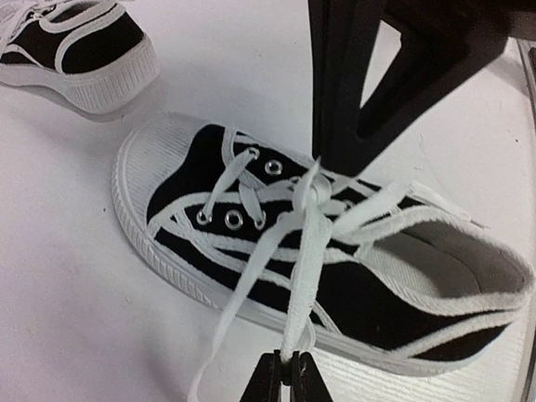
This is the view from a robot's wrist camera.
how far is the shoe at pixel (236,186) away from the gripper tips 0.090 m.
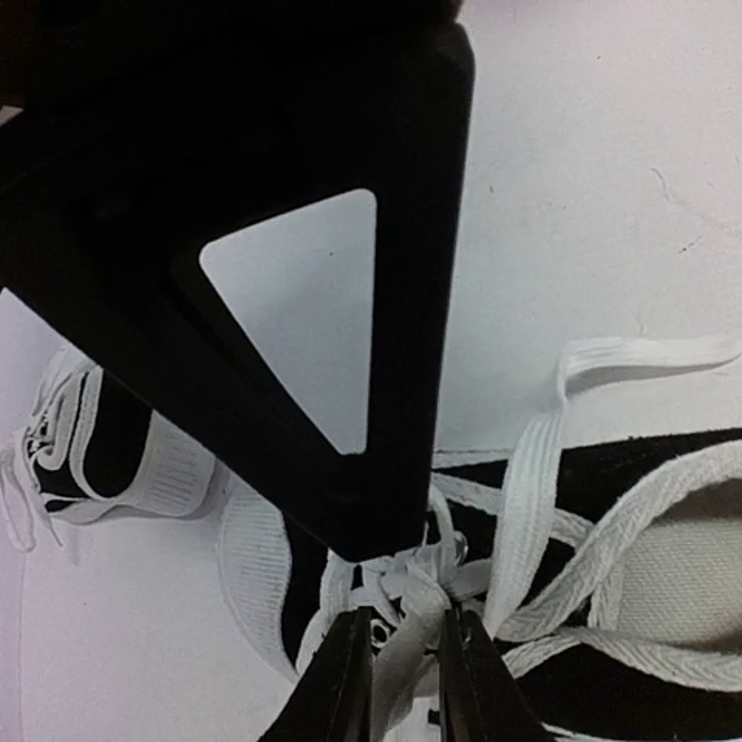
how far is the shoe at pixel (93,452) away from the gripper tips 0.187 m.
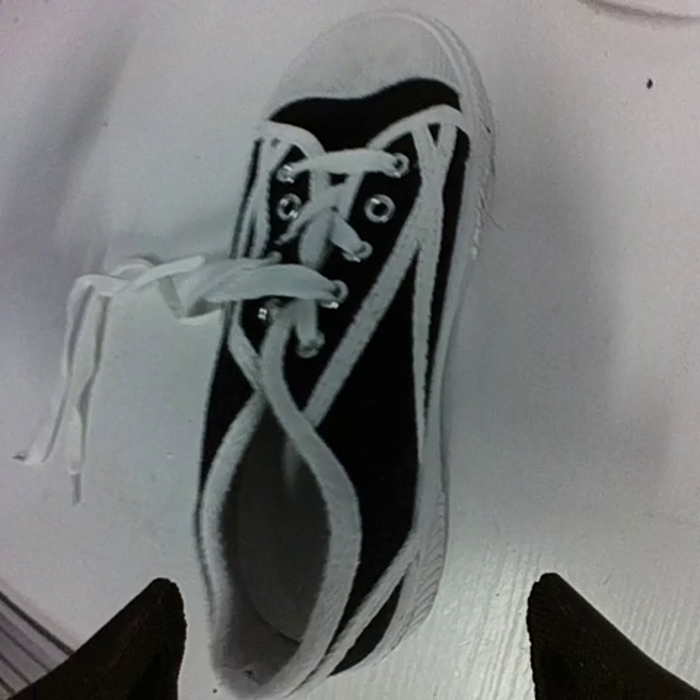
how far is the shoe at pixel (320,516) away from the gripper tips 0.026 m.
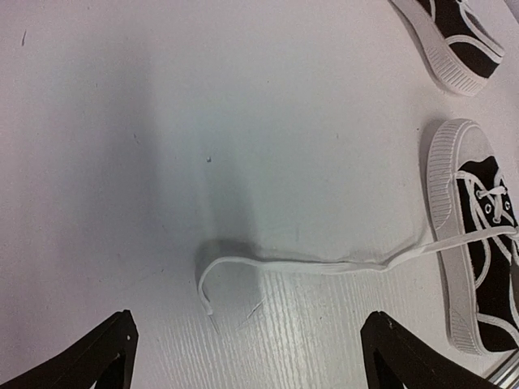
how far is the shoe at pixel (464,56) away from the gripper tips 0.319 m.
